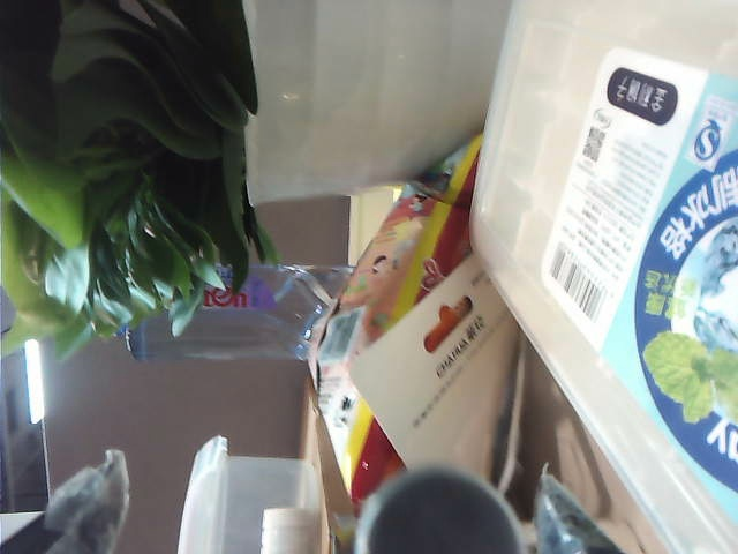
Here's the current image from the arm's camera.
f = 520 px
By my estimate, the spot at pixel (13, 369) is 3552 mm from the camera.
By my estimate, the spot at pixel (660, 104) is 109 mm from the camera.
Between the spot at pixel (74, 260) and the spot at pixel (438, 287), the more distant from the lens is the spot at pixel (438, 287).
